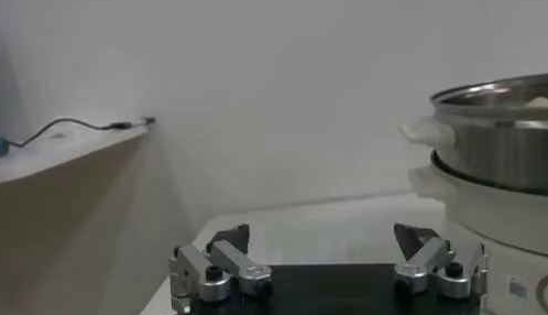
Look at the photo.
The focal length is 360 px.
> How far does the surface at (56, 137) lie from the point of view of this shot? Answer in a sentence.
The surface at (56, 137) has a depth from the camera of 712 mm.
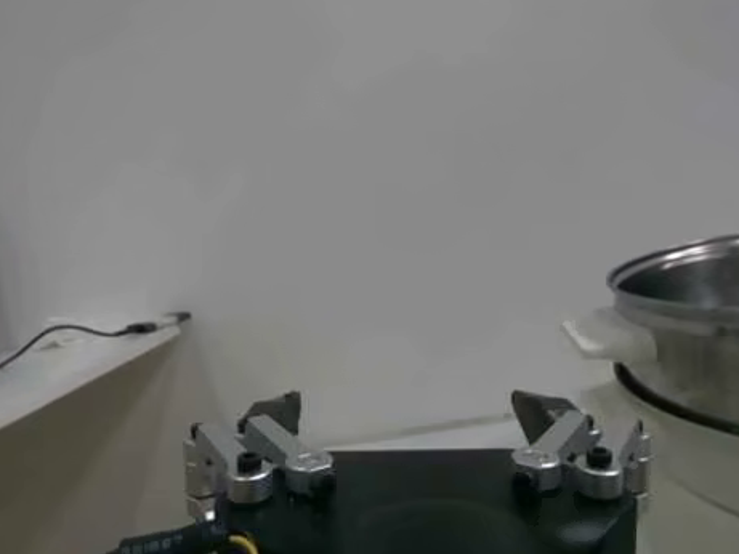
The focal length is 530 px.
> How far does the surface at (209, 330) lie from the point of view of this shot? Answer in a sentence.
The surface at (209, 330) has a depth from the camera of 730 mm.
